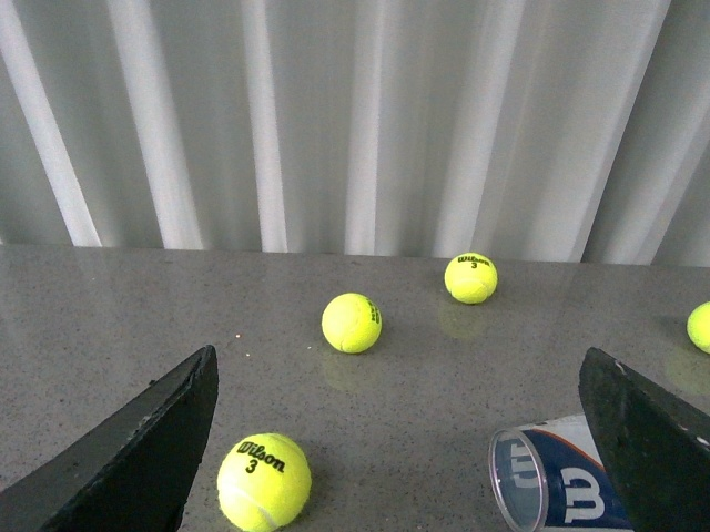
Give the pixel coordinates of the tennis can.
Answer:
(560, 488)

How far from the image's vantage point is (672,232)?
28.03 inches

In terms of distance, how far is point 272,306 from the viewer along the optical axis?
0.576 metres

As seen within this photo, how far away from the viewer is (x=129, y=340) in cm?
50.5

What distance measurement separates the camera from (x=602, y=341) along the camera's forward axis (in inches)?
21.70

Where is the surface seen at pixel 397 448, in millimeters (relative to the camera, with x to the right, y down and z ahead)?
(39, 160, 402)

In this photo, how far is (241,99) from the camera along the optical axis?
23.53 inches

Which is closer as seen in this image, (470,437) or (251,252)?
(470,437)

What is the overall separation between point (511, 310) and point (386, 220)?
0.226 metres

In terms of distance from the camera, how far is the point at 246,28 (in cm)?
52.9

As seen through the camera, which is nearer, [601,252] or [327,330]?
[327,330]

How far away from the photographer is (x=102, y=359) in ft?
1.565

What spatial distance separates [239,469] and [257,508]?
29 millimetres

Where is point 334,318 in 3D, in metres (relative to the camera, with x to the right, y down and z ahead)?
(-0.022, 0.050, 0.484)

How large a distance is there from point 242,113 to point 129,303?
0.969 feet

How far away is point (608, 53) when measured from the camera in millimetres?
558

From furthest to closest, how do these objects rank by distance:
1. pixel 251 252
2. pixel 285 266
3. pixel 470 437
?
pixel 251 252
pixel 285 266
pixel 470 437

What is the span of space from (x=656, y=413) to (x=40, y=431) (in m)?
0.478
